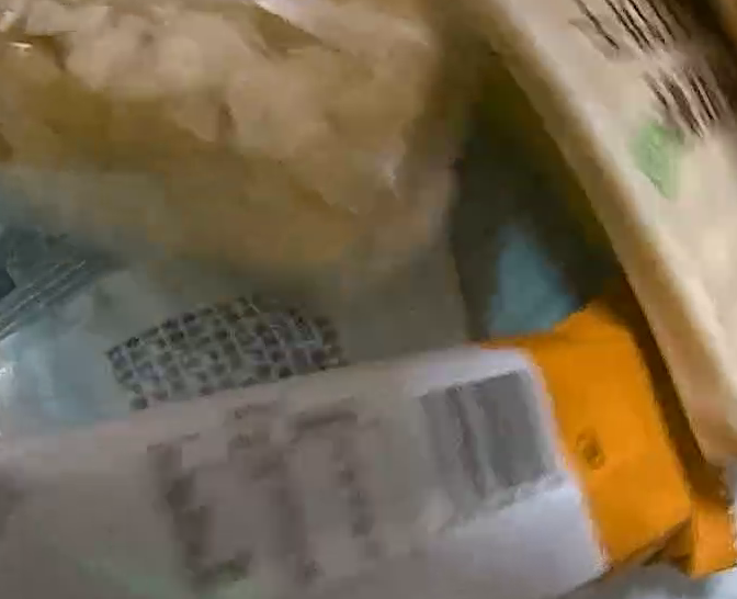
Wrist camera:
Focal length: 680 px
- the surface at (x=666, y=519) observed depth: 97 millimeters
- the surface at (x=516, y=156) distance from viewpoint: 121 millimeters
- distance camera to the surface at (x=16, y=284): 106 millimeters
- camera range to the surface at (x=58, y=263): 107 millimeters
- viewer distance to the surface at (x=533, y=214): 120 millimeters
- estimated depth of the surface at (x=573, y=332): 103 millimeters
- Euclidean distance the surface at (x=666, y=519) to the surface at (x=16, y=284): 116 millimeters
